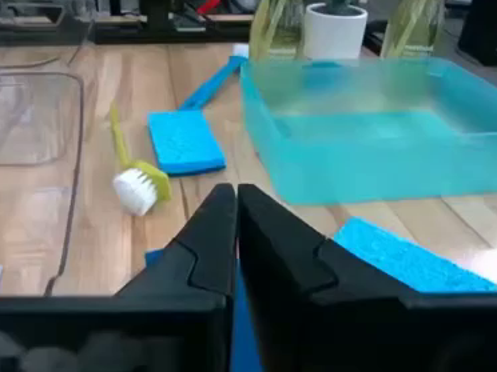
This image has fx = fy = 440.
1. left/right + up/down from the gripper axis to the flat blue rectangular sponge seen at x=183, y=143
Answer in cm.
left by 3.1cm, then down by 10.5cm
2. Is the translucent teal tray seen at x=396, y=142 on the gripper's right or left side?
right
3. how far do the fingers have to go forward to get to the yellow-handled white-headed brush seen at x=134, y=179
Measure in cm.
21.5cm
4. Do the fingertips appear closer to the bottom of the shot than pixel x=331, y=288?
no
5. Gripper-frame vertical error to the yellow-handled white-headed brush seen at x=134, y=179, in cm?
down by 10.1cm
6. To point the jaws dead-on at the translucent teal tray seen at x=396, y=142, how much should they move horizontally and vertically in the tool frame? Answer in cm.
right by 14.2cm, then down by 7.2cm
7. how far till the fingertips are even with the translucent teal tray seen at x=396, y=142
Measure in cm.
22.4cm
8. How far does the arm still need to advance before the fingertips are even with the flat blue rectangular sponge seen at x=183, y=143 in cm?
30.2cm
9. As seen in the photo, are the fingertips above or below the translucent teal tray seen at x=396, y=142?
below
